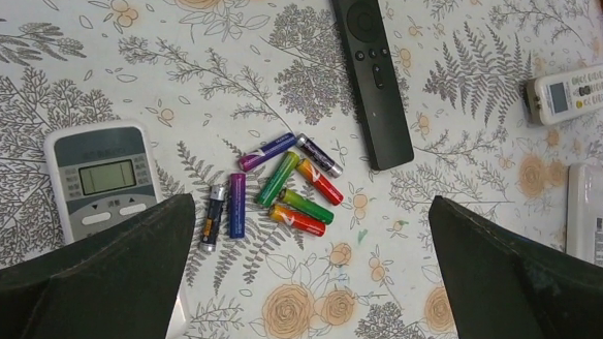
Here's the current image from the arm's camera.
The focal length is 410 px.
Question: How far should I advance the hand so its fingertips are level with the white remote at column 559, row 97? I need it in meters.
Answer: roughly 0.227 m

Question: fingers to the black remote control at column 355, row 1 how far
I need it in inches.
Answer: roughly 8.5 in

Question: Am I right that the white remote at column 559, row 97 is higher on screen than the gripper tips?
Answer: yes

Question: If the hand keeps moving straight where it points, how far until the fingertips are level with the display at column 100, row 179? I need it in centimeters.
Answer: roughly 5.1 cm

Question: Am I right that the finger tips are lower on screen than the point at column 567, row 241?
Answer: no

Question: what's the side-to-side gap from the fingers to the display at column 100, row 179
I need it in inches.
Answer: left by 4.7 in

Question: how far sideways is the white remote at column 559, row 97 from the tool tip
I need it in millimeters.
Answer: right by 246 mm

